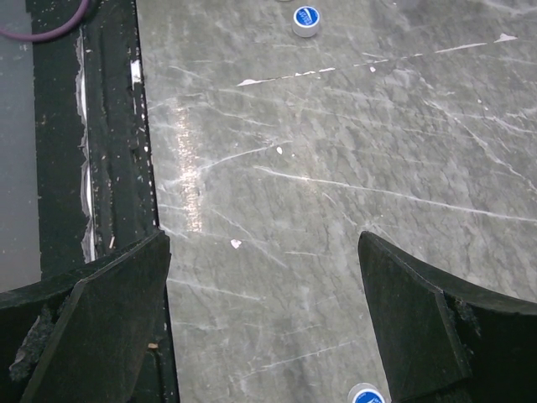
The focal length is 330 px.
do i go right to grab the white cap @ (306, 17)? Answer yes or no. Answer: Yes
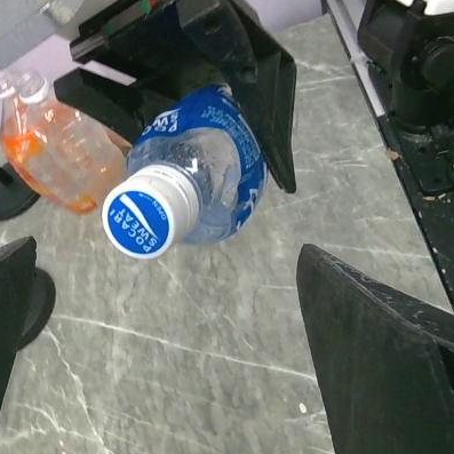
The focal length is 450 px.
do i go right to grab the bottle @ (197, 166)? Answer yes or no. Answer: Yes
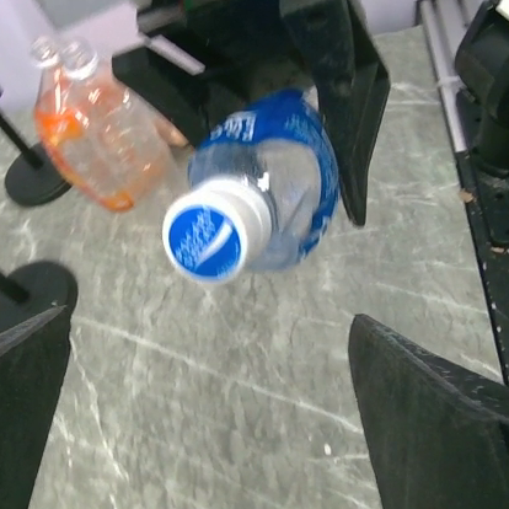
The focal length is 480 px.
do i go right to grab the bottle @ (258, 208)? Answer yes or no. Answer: Yes
